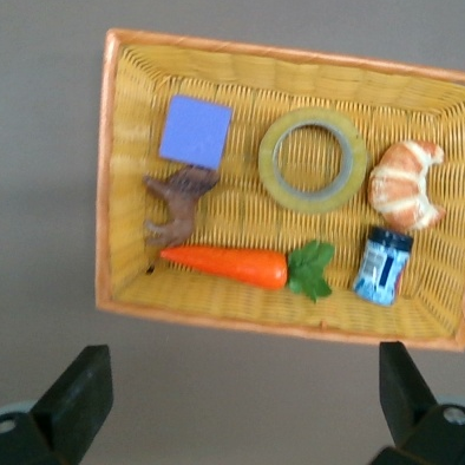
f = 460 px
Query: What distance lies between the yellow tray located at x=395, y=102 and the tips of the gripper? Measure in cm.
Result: 38.8 centimeters
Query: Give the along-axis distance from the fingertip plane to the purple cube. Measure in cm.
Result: 29.3 centimeters
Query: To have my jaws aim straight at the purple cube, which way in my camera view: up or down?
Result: up
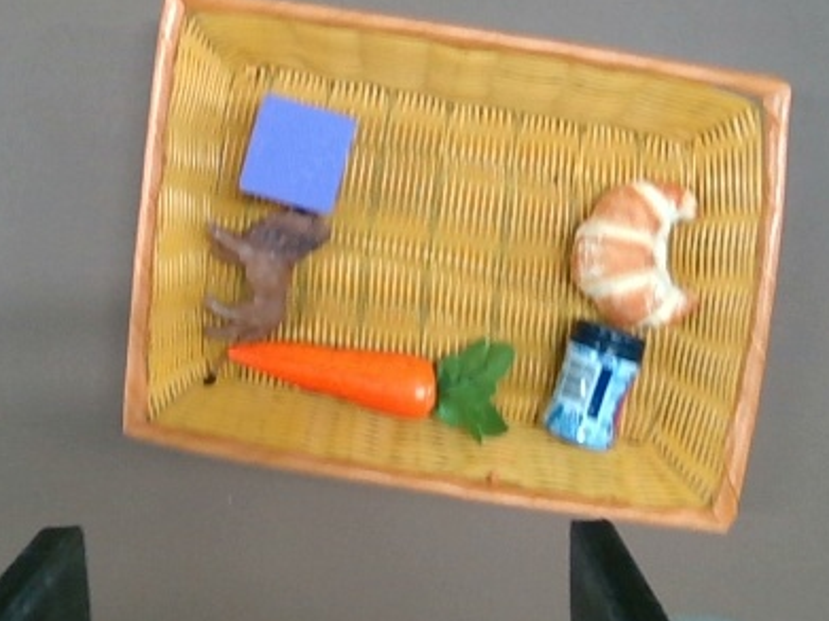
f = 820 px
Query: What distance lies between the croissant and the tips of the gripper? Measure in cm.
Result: 39.5 centimeters
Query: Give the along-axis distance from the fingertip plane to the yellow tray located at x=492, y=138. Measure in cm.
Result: 41.1 centimeters
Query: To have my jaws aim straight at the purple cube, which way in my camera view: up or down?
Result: up
